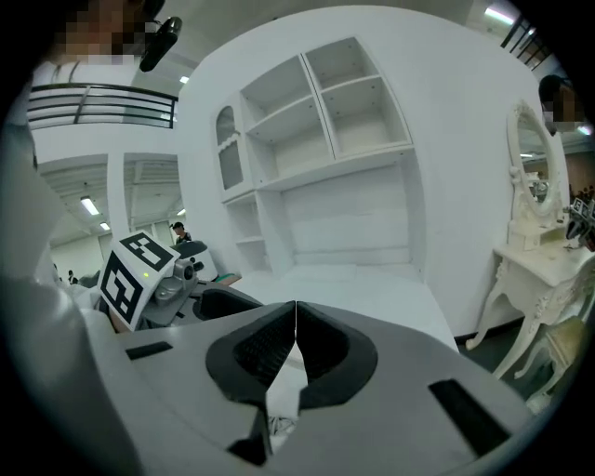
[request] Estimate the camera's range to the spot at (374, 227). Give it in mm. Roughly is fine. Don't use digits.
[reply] seven hundred two millimetres
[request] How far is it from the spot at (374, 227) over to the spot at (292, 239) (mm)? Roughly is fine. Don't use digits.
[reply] five hundred eleven millimetres
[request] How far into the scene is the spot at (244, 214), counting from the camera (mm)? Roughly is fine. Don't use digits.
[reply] nine hundred thirty millimetres
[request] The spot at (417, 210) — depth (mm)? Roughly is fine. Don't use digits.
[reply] four hundred sixty-four millimetres
